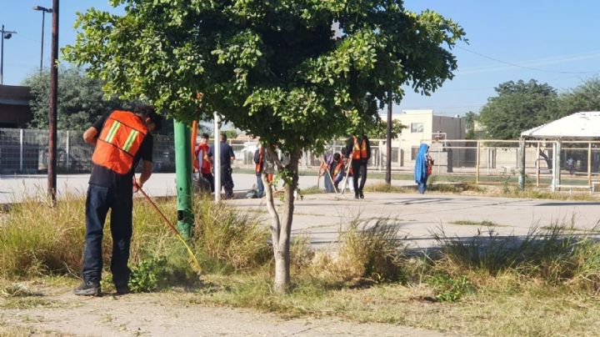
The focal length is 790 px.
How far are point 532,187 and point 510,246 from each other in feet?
68.0

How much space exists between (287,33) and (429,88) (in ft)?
4.66

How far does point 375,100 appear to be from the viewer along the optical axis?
24.6ft

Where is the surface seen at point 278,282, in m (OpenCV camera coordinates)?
(-0.20, 1.09, 7.56)

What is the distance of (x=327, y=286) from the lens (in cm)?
786

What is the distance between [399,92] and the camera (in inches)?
281

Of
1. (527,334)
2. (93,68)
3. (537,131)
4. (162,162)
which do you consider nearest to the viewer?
(527,334)

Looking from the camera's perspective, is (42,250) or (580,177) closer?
(42,250)

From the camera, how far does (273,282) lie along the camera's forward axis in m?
7.82

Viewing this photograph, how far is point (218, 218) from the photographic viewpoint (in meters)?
9.09

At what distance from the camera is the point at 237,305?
7.12 metres

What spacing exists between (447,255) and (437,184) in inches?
759

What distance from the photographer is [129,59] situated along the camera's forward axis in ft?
23.2

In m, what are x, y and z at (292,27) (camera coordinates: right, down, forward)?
(-0.07, -1.25, 7.04)

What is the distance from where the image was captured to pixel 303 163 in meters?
48.3

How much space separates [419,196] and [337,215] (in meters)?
7.61

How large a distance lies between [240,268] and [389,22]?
10.6 feet

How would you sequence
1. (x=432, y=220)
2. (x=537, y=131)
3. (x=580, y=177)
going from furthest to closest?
(x=580, y=177) → (x=537, y=131) → (x=432, y=220)

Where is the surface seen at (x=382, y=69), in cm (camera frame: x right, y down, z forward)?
(73, -87, 693)

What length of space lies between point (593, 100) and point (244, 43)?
185 feet

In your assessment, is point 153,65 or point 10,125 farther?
point 10,125

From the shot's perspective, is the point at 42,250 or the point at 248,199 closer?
the point at 42,250

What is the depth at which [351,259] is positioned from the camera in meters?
8.39
